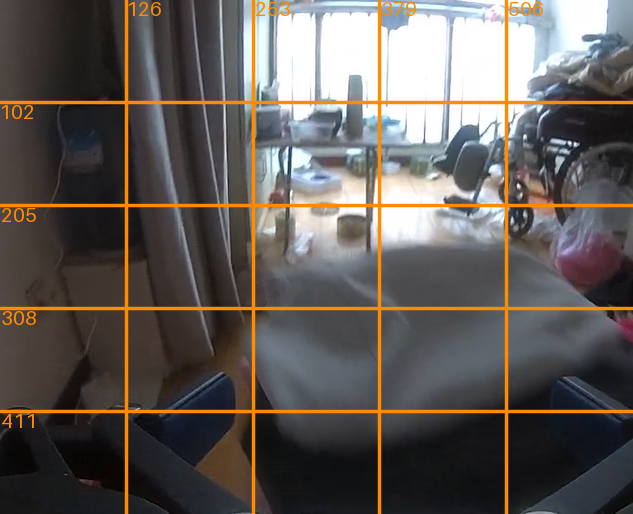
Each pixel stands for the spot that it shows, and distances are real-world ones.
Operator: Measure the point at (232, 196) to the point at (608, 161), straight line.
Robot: 142 centimeters
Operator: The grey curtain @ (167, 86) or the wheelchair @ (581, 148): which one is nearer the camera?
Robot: the grey curtain
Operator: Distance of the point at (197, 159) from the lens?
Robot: 124 centimeters
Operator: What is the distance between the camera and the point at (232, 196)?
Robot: 169 centimeters
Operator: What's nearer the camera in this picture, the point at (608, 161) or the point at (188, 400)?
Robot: the point at (188, 400)
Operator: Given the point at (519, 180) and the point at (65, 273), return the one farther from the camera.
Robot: the point at (519, 180)
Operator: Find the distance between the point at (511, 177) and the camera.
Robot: 199 centimeters
